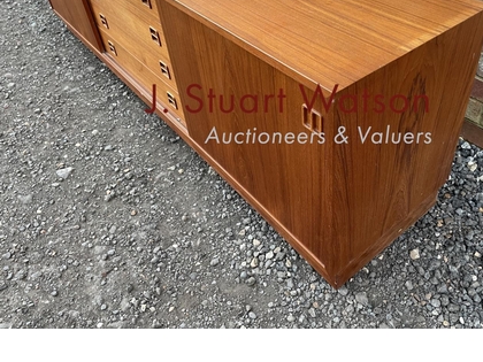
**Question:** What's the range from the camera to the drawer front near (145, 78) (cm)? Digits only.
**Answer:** 246

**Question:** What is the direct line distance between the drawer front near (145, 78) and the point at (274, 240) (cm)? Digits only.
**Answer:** 87

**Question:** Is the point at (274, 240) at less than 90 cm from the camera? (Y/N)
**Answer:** N

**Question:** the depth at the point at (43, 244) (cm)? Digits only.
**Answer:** 206

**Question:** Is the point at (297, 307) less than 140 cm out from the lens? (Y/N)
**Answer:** N

